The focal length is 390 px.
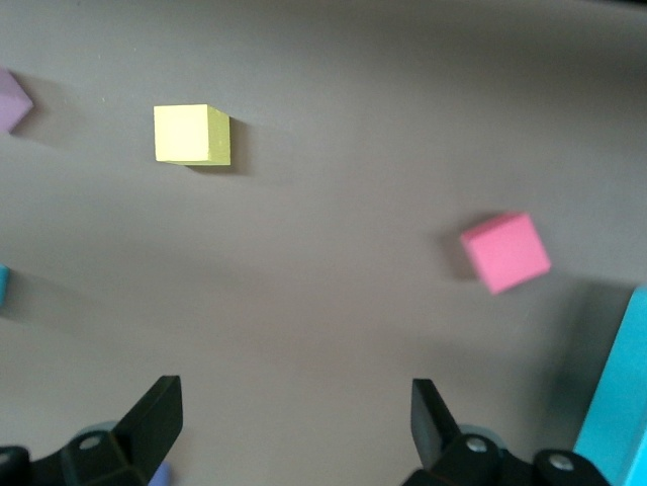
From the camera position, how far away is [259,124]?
1.550ft

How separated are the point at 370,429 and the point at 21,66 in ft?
2.175

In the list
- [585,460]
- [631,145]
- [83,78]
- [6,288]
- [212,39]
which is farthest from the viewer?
[6,288]

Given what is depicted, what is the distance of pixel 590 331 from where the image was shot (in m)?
0.437

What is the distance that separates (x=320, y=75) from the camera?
45.4 centimetres

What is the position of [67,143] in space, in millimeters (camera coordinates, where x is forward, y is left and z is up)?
(520, 348, 136)

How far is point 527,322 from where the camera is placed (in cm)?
44.7

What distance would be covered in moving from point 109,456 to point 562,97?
48.9cm

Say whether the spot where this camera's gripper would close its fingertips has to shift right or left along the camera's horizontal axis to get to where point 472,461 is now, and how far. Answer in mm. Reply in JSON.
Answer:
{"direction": "right", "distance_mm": 48}

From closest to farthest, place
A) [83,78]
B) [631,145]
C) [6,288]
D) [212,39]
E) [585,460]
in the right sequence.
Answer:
[585,460] → [631,145] → [212,39] → [83,78] → [6,288]

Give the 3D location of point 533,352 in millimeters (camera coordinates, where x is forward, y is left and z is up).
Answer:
(450, -240, -125)

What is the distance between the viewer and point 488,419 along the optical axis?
46.7 centimetres

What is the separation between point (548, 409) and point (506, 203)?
0.247 metres

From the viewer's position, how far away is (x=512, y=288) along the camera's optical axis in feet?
1.461

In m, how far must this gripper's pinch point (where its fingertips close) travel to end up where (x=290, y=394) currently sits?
0.370

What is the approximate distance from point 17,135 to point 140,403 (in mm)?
580

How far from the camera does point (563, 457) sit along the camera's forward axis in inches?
3.77

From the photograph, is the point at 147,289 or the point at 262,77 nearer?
the point at 262,77

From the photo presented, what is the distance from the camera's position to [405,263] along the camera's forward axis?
0.462 metres

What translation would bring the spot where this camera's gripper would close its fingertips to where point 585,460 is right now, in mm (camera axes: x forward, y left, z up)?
(-68, -75, 6)

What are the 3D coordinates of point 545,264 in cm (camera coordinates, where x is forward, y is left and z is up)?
(38.3, -21.6, -2.0)

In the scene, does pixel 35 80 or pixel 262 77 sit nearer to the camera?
pixel 262 77

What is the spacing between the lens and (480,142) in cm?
43.3

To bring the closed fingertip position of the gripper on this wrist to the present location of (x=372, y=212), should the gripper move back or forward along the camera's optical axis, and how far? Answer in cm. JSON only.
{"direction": "forward", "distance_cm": 29.8}

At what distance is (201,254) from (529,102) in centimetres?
42.4

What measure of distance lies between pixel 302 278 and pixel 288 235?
56mm

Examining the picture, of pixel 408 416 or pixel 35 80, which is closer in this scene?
pixel 408 416
